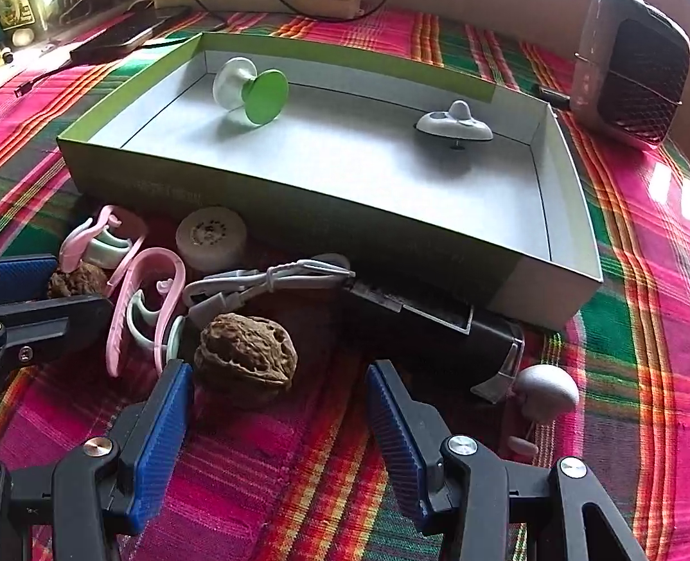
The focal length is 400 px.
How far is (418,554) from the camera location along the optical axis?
0.099 metres

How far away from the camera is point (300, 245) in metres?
0.152

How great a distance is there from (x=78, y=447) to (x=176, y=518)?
4.8cm

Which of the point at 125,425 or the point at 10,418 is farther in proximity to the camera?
the point at 10,418

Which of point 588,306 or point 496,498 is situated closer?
point 496,498

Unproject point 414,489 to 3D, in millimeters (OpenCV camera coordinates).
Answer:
(16, 43, 74)

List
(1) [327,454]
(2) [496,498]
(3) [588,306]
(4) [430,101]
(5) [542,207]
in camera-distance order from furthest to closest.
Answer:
(4) [430,101] → (5) [542,207] → (3) [588,306] → (1) [327,454] → (2) [496,498]

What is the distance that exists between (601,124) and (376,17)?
0.278m

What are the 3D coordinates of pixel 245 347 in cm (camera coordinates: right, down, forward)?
(-2.7, 1.9, 10.5)

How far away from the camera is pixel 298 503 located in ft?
0.345

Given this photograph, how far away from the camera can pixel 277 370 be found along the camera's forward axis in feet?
0.356

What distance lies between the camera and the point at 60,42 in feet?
1.089

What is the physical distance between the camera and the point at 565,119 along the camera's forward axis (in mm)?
286

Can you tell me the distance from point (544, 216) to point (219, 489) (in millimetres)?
196

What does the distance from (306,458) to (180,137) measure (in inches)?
7.10

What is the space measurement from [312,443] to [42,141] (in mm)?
253

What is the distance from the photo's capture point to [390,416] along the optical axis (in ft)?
0.315

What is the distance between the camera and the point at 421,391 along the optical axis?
133 millimetres

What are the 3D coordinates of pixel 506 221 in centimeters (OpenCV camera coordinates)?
(8.3, -2.9, 18.8)

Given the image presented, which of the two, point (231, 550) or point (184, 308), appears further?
point (184, 308)

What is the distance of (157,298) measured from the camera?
0.427 feet

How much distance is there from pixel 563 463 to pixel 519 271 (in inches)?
3.00

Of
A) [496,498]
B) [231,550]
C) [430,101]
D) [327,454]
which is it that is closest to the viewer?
[496,498]
